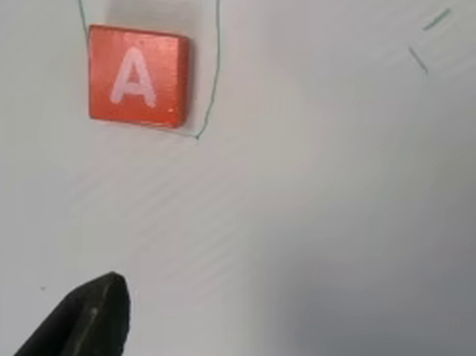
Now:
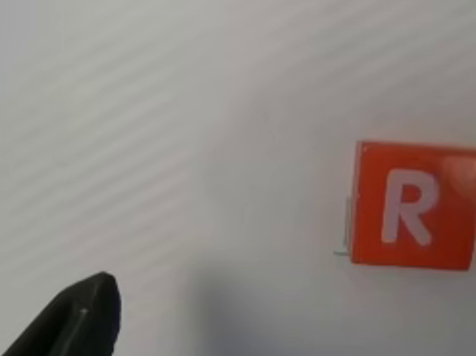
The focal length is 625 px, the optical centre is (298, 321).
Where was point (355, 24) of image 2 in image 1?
out of view
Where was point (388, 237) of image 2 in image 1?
out of view
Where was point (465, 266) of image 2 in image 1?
out of view
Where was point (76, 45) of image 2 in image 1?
out of view
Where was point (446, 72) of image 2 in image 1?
out of view
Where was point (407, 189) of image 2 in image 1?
out of view
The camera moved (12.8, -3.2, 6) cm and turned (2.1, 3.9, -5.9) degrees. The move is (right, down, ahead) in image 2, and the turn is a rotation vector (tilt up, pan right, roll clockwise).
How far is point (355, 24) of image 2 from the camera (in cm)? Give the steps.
Same point in image 1: out of view, so can't triangulate
Depth ≈ 14.8 cm
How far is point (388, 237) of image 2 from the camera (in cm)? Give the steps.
Same point in image 1: out of view, so can't triangulate
Depth ≈ 14.9 cm
